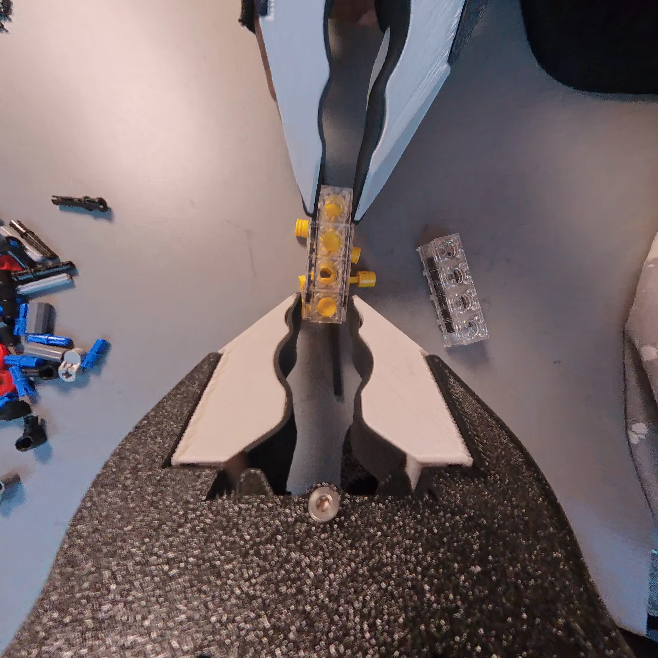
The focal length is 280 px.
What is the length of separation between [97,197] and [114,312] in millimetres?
61

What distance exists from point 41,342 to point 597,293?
1.128ft

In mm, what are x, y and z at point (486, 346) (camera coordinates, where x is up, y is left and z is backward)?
(-12, -104, -183)

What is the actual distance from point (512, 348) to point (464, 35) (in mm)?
164

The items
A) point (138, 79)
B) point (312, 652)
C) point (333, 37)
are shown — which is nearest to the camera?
point (312, 652)

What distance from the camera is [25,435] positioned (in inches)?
5.17

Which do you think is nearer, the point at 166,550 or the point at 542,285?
the point at 166,550

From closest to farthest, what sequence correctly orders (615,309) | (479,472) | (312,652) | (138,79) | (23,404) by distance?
1. (312,652)
2. (479,472)
3. (23,404)
4. (138,79)
5. (615,309)

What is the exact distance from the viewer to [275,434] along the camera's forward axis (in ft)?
0.226

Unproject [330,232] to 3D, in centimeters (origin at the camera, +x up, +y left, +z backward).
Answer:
(4.8, -0.1, -13.6)

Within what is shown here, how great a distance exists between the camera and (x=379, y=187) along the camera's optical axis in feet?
0.434

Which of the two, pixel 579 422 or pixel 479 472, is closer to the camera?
pixel 479 472

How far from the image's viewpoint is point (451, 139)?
18.9cm

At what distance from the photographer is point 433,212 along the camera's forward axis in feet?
0.602

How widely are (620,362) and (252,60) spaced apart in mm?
320

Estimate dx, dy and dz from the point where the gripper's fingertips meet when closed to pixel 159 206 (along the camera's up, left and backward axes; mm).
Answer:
(55, 96, -3)

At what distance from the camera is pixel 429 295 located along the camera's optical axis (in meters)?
0.179

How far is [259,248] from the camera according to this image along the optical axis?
16.4 centimetres

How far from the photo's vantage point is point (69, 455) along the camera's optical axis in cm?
14.0

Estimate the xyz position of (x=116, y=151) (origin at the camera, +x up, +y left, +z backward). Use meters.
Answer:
(0.099, 0.119, -0.154)

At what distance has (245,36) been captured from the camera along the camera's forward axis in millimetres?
170

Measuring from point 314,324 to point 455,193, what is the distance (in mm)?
131

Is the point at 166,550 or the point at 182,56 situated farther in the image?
the point at 182,56

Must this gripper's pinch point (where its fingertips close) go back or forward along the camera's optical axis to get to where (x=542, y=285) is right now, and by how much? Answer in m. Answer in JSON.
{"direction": "forward", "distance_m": 0.040}

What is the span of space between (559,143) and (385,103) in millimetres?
184

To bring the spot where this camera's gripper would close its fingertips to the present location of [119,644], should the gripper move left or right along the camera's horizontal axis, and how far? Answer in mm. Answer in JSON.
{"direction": "left", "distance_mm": 28}

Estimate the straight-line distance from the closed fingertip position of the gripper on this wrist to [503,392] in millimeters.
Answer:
132
